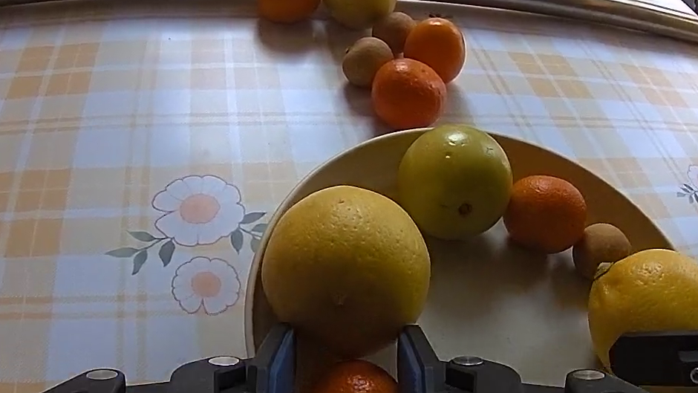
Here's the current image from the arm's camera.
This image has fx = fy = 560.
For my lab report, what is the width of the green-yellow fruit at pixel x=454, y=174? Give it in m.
I'd put it at 0.046m.
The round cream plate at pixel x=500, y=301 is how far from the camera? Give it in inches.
That's 8.7in.
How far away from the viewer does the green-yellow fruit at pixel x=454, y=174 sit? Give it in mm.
I'd estimate 208mm.
